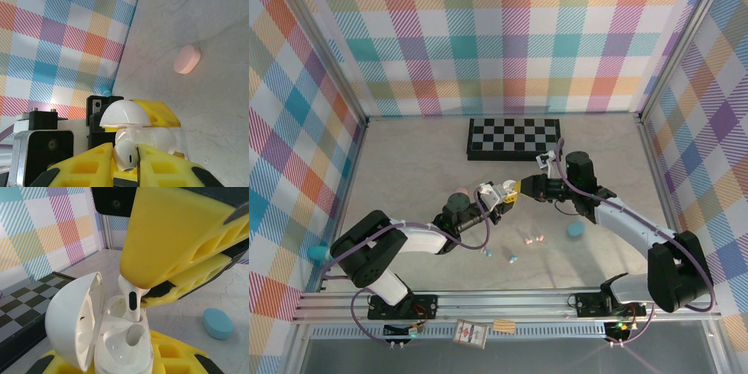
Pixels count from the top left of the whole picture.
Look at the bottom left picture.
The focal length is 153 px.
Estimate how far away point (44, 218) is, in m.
0.530
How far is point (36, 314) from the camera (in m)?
0.319
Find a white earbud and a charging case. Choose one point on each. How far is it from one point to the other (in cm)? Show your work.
White earbud: pixel (132, 300), depth: about 6.2 cm
Charging case: pixel (124, 343), depth: about 5.7 cm
Difference in the image plane: about 1.6 cm
Depth difference = 6.2 - 5.7 = 0.5 cm
Total distance = sqrt(difference in the image plane^2 + depth difference^2) = sqrt(1.6^2 + 0.5^2) = 1.7 cm
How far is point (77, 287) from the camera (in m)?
0.062
